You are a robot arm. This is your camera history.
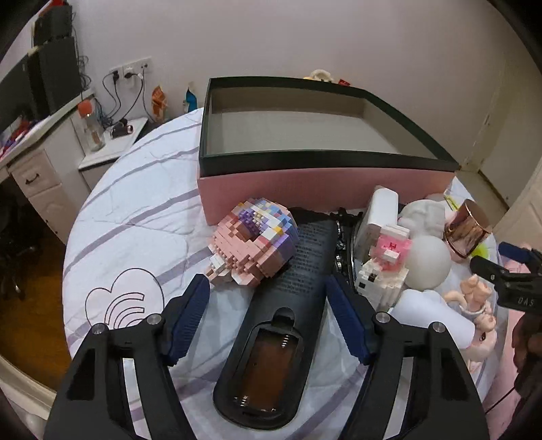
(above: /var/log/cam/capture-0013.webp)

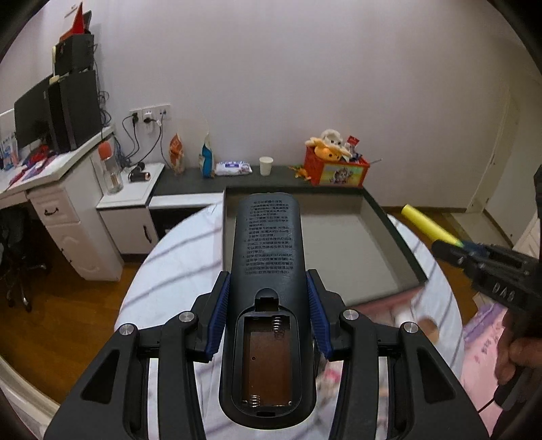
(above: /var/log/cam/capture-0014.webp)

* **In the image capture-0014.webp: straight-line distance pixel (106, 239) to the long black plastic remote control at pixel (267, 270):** 45.3 inches
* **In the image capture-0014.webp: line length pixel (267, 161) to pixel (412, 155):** 47.6 inches
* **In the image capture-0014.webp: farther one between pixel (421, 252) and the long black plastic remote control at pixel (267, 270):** Pixel (421, 252)
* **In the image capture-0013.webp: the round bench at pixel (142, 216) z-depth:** 6.0 inches
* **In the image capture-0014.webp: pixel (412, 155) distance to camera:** 51.9 inches
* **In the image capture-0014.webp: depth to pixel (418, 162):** 53.7 inches
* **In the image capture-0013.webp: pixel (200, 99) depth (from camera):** 37.4 inches
